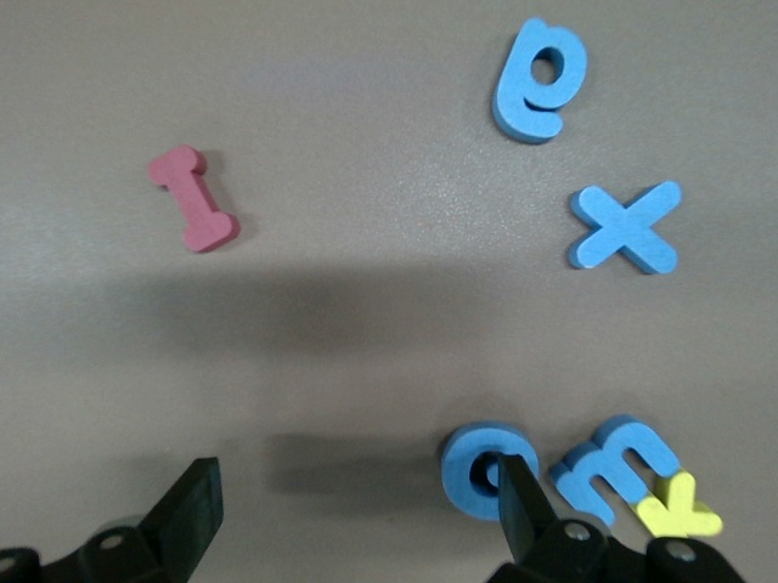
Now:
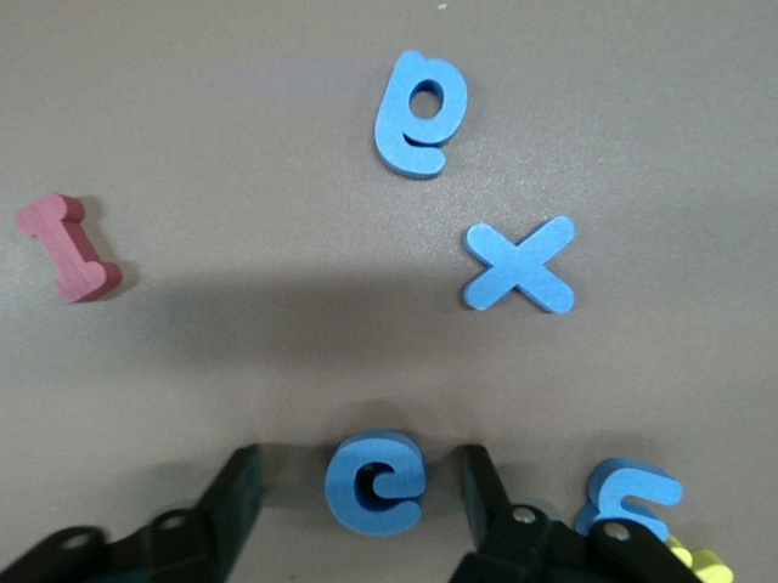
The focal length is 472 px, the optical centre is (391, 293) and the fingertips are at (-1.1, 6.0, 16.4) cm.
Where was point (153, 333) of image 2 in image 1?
[272, 289]
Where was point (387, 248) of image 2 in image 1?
[497, 208]
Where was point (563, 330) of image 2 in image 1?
[665, 291]
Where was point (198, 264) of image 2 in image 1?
[315, 218]
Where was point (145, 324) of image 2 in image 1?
[264, 274]
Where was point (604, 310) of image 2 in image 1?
[705, 272]
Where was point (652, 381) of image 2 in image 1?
[744, 342]
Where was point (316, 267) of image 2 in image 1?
[430, 225]
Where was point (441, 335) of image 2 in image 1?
[548, 293]
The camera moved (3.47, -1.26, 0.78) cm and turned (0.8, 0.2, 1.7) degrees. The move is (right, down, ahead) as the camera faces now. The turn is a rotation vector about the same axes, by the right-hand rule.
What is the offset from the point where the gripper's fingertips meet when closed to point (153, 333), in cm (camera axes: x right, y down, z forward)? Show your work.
Same point in image 1: (272, 289)
Lens distortion: small
Without the rotation = (272, 289) rotated by (-0.8, -0.2, -1.7) degrees = (270, 299)
Disparity in x = 270 − 153 = 117 px
Pixels from centre = 270 − 391 = -121 px
Depth = (focal length × move right − pixels from centre × move ahead) / disparity = (472 × 3.47 − (-121) × 0.78) / 117 = (1637.84 − (-94.38)) / 117 = 1732.22 / 117 = 14.8 cm
Right of the camera = (x − centre x) × depth / focal length = (153 − 391) × 14.8 / 472 = -7.5 cm
Down from the camera = (y − centre y) × depth / focal length = (333 − 293) × 14.8 / 472 = 1.3 cm
Offset = (right, down, depth) − fingertips = (-7.5, 1.3, 14.8) − (-1.1, 6.0, 16.4) = (-6.4, -4.7, -1.6) cm
Between the fingers? no
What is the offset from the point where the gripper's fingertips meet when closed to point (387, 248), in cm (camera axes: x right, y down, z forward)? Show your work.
Same point in image 1: (497, 208)
Lens distortion: small
Without the rotation = (497, 208) rotated by (-0.8, -0.2, -1.7) degrees = (493, 212)
Disparity in x = 493 − 387 = 106 px
Pixels from centre = 493 − 391 = 102 px
Depth = (focal length × move right − pixels from centre × move ahead) / disparity = (472 × 3.47 − 102 × 0.78) / 106 = (1637.84 − 79.56) / 106 = 1558.28 / 106 = 14.7 cm
Right of the camera = (x − centre x) × depth / focal length = (387 − 391) × 14.7 / 472 = -0.1 cm
Down from the camera = (y − centre y) × depth / focal length = (248 − 293) × 14.7 / 472 = -1.4 cm
Offset = (right, down, depth) − fingertips = (-0.1, -1.4, 14.7) − (-1.1, 6.0, 16.4) = (1.0, -7.4, -1.7) cm
Between the fingers? no
